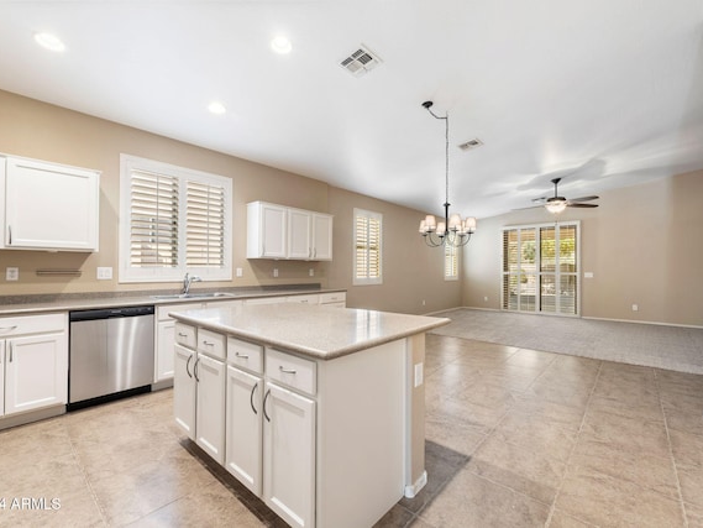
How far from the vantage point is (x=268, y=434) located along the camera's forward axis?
1.56 m

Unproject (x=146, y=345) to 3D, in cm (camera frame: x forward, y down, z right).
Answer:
(320, 79, -197)

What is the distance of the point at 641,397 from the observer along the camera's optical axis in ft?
9.80

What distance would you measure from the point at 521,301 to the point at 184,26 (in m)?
9.07

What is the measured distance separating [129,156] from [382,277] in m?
4.83

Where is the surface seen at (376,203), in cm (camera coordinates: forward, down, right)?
(693, -132, 55)

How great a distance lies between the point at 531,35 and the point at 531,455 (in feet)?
10.1

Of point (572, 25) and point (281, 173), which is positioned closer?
point (572, 25)

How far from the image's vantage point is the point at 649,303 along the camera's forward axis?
6777 mm

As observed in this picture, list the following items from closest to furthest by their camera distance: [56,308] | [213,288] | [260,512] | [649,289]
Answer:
[260,512]
[56,308]
[213,288]
[649,289]

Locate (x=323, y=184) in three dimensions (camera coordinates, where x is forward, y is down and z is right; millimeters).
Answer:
(5747, -1416, -493)

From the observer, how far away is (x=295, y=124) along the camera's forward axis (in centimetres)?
363

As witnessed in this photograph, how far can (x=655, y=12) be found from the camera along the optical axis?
2.24 meters

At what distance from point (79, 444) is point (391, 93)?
3.79 m

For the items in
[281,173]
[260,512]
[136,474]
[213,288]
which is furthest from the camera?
[281,173]

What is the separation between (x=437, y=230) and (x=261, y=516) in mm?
3417

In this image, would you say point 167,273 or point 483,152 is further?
point 483,152

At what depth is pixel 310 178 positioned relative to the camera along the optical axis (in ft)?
18.0

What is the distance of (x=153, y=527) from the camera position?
1.60 m

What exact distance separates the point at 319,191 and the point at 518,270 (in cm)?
622

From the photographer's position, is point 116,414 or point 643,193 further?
point 643,193

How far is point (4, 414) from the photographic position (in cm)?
255

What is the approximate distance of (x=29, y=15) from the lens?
221 cm
